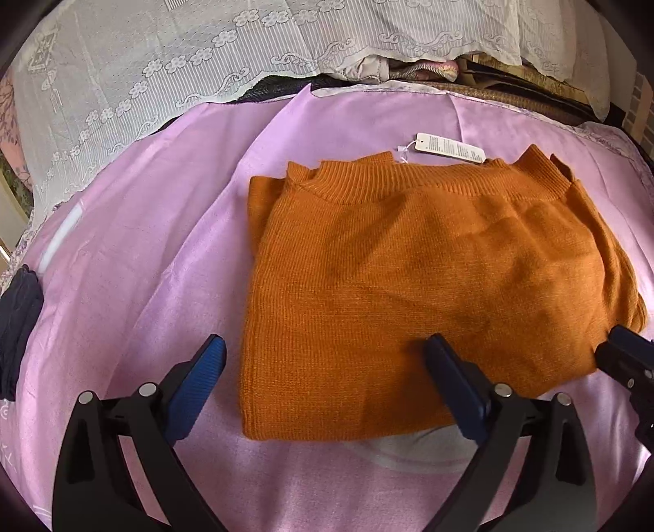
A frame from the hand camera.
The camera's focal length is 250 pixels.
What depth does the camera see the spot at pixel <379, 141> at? 0.259 meters.
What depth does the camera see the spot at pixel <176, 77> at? 0.351 meters.
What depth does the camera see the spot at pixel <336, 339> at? 0.109 meters.
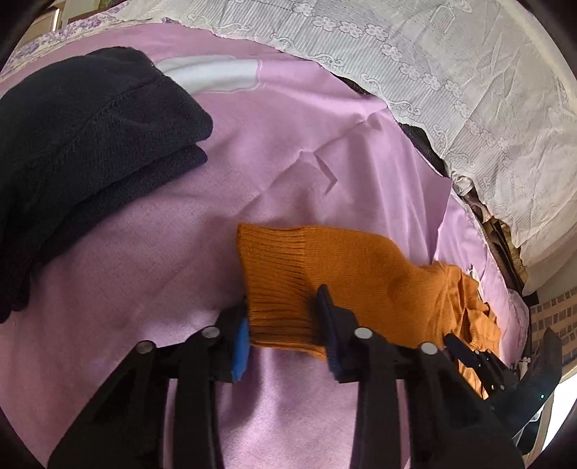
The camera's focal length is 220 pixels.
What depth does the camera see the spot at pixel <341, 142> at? 0.254 meters.
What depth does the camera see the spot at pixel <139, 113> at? 0.104 meters.
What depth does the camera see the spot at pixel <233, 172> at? 0.146 meters.
